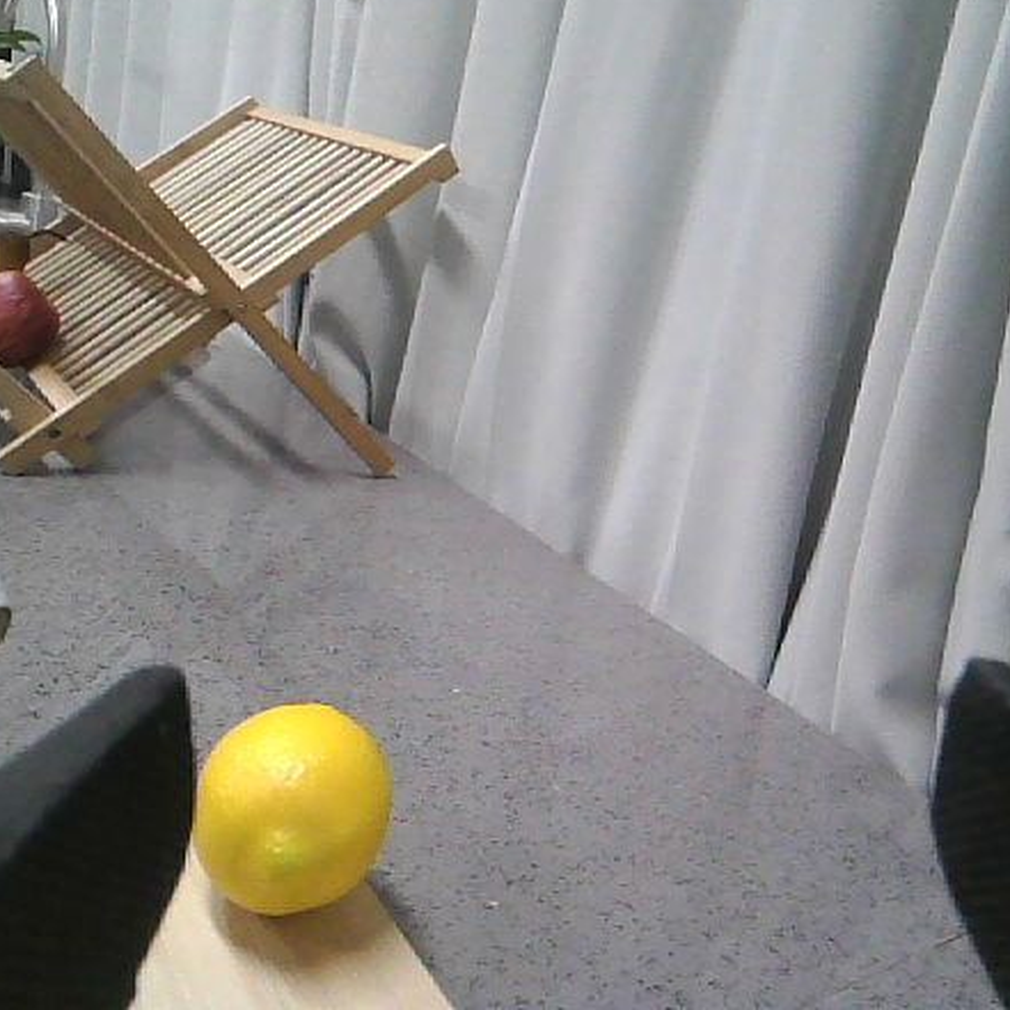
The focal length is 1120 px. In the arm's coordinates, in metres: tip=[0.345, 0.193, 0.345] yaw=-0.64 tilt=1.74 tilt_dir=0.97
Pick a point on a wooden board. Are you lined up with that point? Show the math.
Wooden board: pixel (218, 958)
Where the gripper would land if it went straight down: below the picture
Gap right in the picture ≈ -0.078 m
Gap up in the picture ≈ 0.210 m
Picture right, in the arm's axes = (cos(yaw), sin(yaw)) = (cos(-0.64), sin(-0.64)) = (0.802, -0.597)
Picture up, in the arm's axes = (-sin(yaw), cos(yaw)) = (0.597, 0.802)
Move = gap right · picture right + gap up · picture up = -0.078 · (0.802, -0.597) + 0.210 · (0.597, 0.802) = (0.063, 0.215) m
Goal = tip + move = (0.345, 0.193) + (0.063, 0.215) = (0.408, 0.408) m
Length of the move = √(0.063² + 0.215²) = 0.224 m
Lined up (within 0.02 m)? 0.224 ≥ 0.02, so no
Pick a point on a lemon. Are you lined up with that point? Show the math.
Lemon: pixel (294, 793)
Where the gripper would land if it went straight down: below the picture
Gap right in the picture ≈ -0.065 m
Gap up in the picture ≈ 0.217 m
Picture right, in the arm's axes = (cos(yaw), sin(yaw)) = (cos(-0.64), sin(-0.64)) = (0.802, -0.597)
Picture up, in the arm's axes = (-sin(yaw), cos(yaw)) = (0.597, 0.802)
Move = gap right · picture right + gap up · picture up = -0.065 · (0.802, -0.597) + 0.217 · (0.597, 0.802) = (0.077, 0.213) m
Goal = tip + move = (0.345, 0.193) + (0.077, 0.213) = (0.422, 0.406) m
Length of the move = √(0.077² + 0.213²) = 0.226 m
Lined up (within 0.02 m)? 0.226 ≥ 0.02, so no
